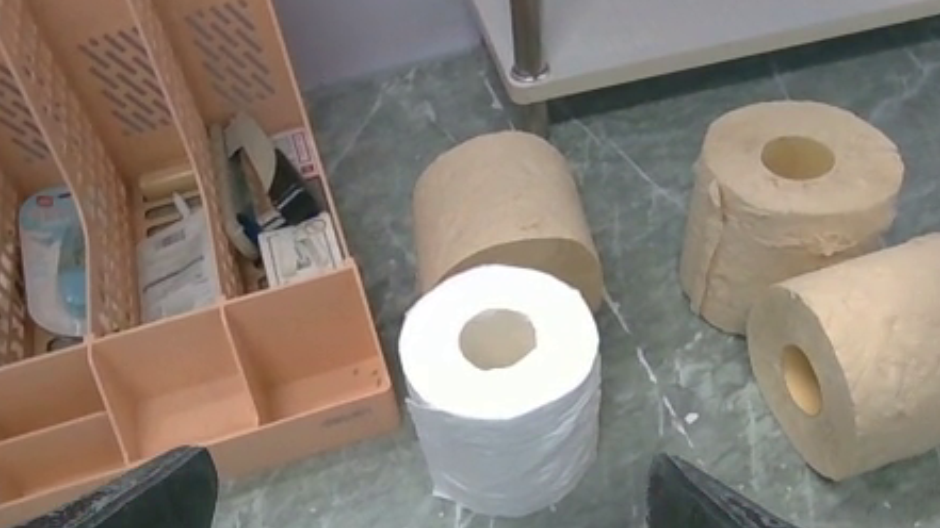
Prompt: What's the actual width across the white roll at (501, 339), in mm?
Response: ~99 millimetres

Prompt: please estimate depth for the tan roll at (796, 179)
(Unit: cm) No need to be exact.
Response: ~51 centimetres

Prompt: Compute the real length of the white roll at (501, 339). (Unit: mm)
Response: ~142 millimetres

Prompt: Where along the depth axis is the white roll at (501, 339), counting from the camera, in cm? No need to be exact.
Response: ~46 centimetres

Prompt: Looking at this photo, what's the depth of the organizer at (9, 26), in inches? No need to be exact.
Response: ~20 inches

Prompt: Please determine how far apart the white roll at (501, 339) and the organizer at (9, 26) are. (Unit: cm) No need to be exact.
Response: ~37 centimetres

